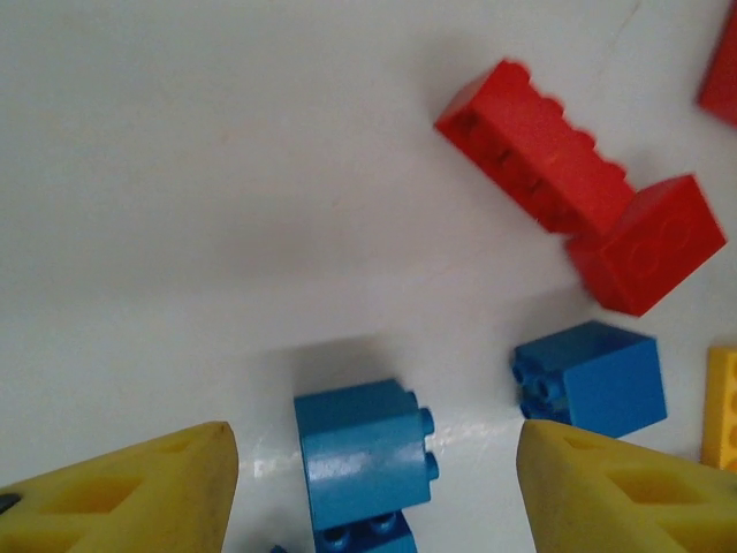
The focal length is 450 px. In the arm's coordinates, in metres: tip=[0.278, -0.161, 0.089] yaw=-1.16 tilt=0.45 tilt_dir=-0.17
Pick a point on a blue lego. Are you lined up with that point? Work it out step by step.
Blue lego: pixel (590, 377)
Spot straight below the gripper: (325, 358)
Error right in the picture ≈ 0.085 m
Error up in the picture ≈ -0.005 m
Picture right, in the arm's axes = (cos(yaw), sin(yaw)) = (cos(-1.16), sin(-1.16)) = (0.399, -0.917)
Picture up, in the arm's axes = (-sin(yaw), cos(yaw)) = (0.917, 0.399)
Move = error right · picture right + error up · picture up = 0.085 · (0.399, -0.917) + (-0.005) · (0.917, 0.399) = (0.029, -0.080) m
Goal = tip + move = (0.278, -0.161) + (0.029, -0.080) = (0.307, -0.241) m
Distance to move = √(0.029² + (-0.080)²) = 0.085 m
Lined up (within 0.02 m)? 0.085 ≥ 0.02, so no
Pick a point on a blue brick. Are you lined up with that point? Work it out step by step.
Blue brick: pixel (382, 535)
Spot straight below the gripper: (325, 358)
Error right in the picture ≈ 0.013 m
Error up in the picture ≈ -0.053 m
Picture right, in the arm's axes = (cos(yaw), sin(yaw)) = (cos(-1.16), sin(-1.16)) = (0.399, -0.917)
Picture up, in the arm's axes = (-sin(yaw), cos(yaw)) = (0.917, 0.399)
Move = error right · picture right + error up · picture up = 0.013 · (0.399, -0.917) + (-0.053) · (0.917, 0.399) = (-0.043, -0.033) m
Goal = tip + move = (0.278, -0.161) + (-0.043, -0.033) = (0.235, -0.194) m
Distance to move = √((-0.043)² + (-0.033)²) = 0.054 m
Lined up (within 0.02 m)? 0.054 ≥ 0.02, so no
